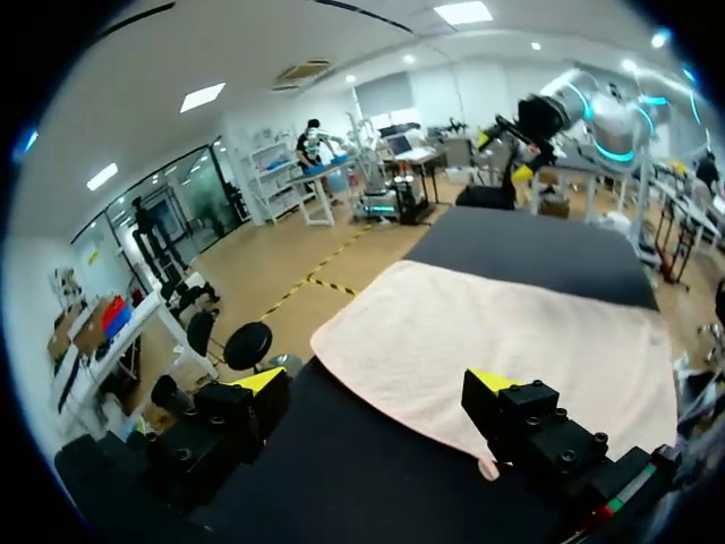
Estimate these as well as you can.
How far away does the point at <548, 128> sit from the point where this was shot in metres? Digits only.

0.27

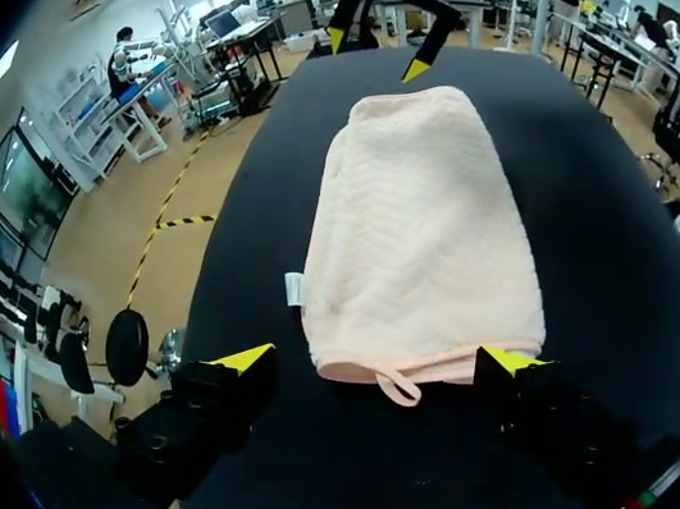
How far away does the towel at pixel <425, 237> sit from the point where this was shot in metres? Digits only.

0.23

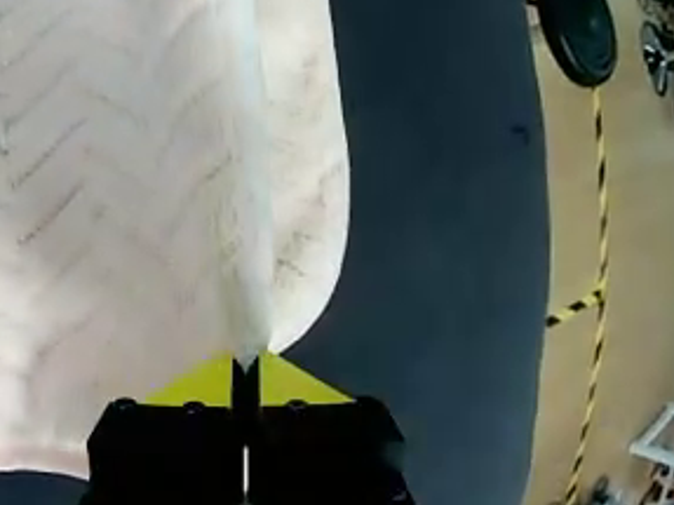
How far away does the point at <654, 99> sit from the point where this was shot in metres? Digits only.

1.74

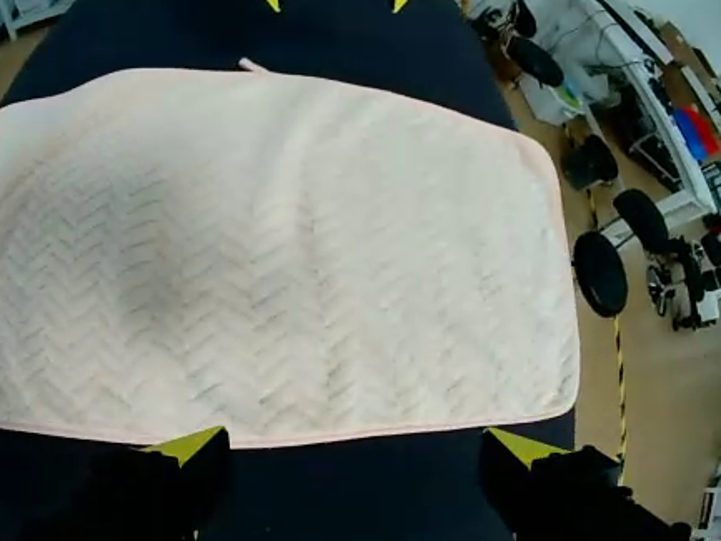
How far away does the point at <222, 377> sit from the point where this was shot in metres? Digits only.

0.22

